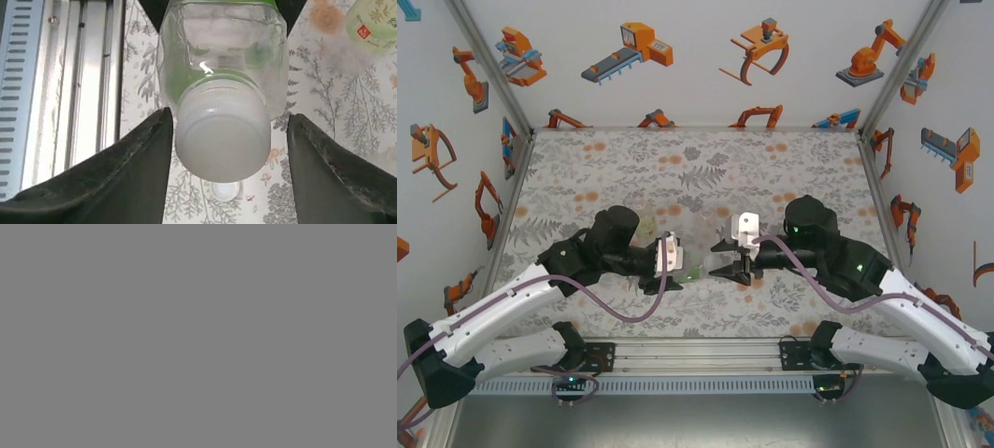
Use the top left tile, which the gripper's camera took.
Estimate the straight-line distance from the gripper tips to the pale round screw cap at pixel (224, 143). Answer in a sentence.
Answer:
I estimate 0.6 inches.
